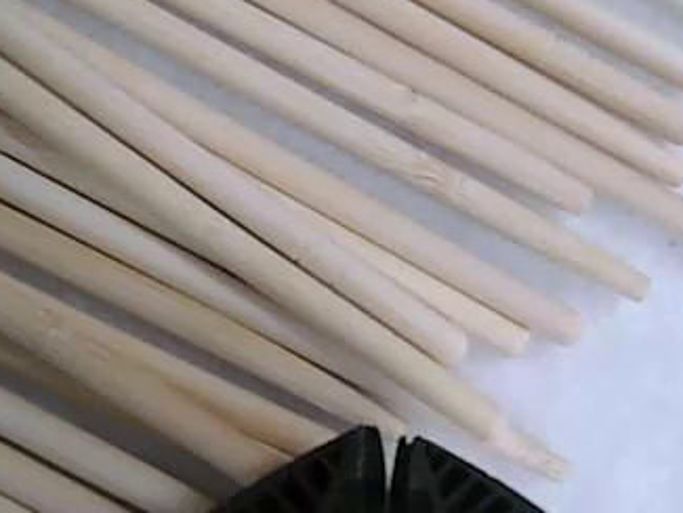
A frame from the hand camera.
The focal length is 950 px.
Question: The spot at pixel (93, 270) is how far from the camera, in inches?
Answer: 5.5 in

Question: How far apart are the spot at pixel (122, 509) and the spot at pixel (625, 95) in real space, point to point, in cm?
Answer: 9.8 cm

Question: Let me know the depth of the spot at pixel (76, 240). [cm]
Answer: 14.2 cm

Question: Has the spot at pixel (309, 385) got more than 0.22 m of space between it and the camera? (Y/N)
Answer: N

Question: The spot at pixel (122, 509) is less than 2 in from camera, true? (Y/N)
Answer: N

